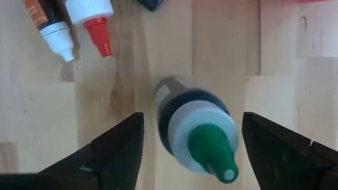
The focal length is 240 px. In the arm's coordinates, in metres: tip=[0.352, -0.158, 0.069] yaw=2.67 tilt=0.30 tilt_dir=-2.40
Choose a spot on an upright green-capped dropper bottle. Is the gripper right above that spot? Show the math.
Upright green-capped dropper bottle: at (195, 130)
Going straight down, the gripper lands at: (199, 126)
Gap right in the image: about -0.005 m
Gap up in the image: about 0.003 m
Image right, in the arm's axes = (cos(yaw), sin(yaw)) = (cos(2.67), sin(2.67)) = (-0.891, 0.454)
Image up, in the arm's axes = (-sin(yaw), cos(yaw)) = (-0.454, -0.891)
Move = gap right * image right + gap up * image up = -0.005 * (-0.891, 0.454) + 0.003 * (-0.454, -0.891) = (0.003, -0.005) m
Goal = tip + move = (0.352, -0.158) + (0.003, -0.005) = (0.355, -0.163) m
Length of the move = sqrt(0.003^2 + (-0.005)^2) = 0.006 m
Lined up (within 0.02 m)? 0.006 < 0.02, so yes
